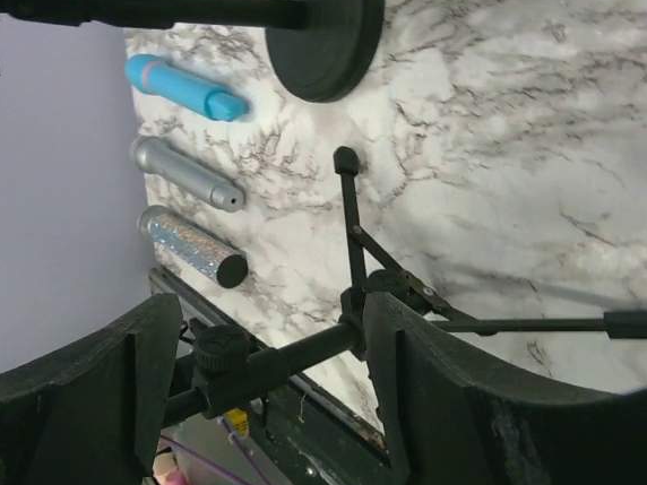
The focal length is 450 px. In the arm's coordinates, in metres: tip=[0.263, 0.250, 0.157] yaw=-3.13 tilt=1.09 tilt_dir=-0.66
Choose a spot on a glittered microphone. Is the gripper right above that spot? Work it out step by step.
Glittered microphone: at (223, 263)
Where the gripper would land: (510, 235)
Offset right in the picture ≈ -0.278 m
Offset up in the picture ≈ -0.086 m
Picture right, in the arm's axes = (cos(yaw), sin(yaw)) = (cos(-3.13), sin(-3.13)) = (-1.000, -0.012)
Picture up, in the arm's axes = (-sin(yaw), cos(yaw)) = (0.012, -1.000)
Move = offset right * picture right + offset up * picture up = -0.278 * (-1.000, -0.012) + (-0.086) * (0.012, -1.000) = (0.277, 0.089) m
Target = tip + move = (0.263, 0.250) + (0.277, 0.089) = (0.540, 0.339) m
Length of the move = sqrt(0.277^2 + 0.089^2) = 0.291 m
Lined up (within 0.02 m)? 0.291 >= 0.02, so no
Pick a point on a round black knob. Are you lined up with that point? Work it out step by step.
Round black knob: at (221, 349)
Where the gripper would land: (510, 235)
Offset right in the picture ≈ -0.036 m
Offset up in the picture ≈ -0.034 m
Picture right, in the arm's axes = (cos(yaw), sin(yaw)) = (cos(-3.13), sin(-3.13)) = (-1.000, -0.012)
Picture up, in the arm's axes = (-sin(yaw), cos(yaw)) = (0.012, -1.000)
Move = offset right * picture right + offset up * picture up = -0.036 * (-1.000, -0.012) + (-0.034) * (0.012, -1.000) = (0.036, 0.034) m
Target = tip + move = (0.263, 0.250) + (0.036, 0.034) = (0.299, 0.284) m
Length of the move = sqrt(0.036^2 + 0.034^2) = 0.050 m
Lined up (within 0.02 m)? 0.050 >= 0.02, so no
